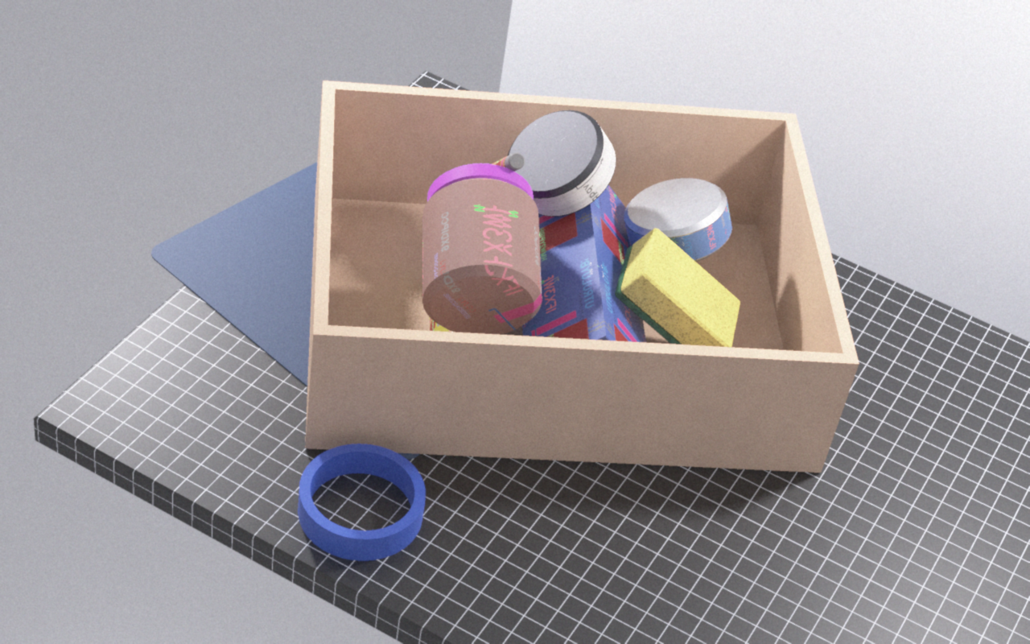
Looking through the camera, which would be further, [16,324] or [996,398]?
[16,324]

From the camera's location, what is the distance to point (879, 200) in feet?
6.131

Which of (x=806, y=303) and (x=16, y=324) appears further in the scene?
(x=16, y=324)

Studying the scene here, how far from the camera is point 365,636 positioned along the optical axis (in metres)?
2.274

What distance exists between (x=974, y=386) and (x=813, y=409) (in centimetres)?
21.4

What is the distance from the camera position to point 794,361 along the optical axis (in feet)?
4.591

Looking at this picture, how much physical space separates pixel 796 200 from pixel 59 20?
1839 millimetres

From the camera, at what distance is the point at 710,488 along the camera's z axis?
1.462 metres

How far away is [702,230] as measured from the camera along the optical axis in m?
1.525

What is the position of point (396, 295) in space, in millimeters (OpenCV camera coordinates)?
(-98, -22, 1569)

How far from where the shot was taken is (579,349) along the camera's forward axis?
1380 mm

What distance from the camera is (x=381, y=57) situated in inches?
122.71

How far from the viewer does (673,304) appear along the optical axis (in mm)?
1471

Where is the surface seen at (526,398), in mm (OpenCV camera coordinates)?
(9, 57, 1413)

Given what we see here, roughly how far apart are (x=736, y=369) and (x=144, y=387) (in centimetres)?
45.2

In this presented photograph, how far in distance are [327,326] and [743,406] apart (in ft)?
1.044

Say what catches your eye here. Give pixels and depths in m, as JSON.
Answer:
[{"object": "sponge", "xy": [676, 294], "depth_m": 1.475}, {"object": "can", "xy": [681, 216], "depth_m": 1.538}]

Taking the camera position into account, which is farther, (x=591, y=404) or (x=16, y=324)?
(x=16, y=324)
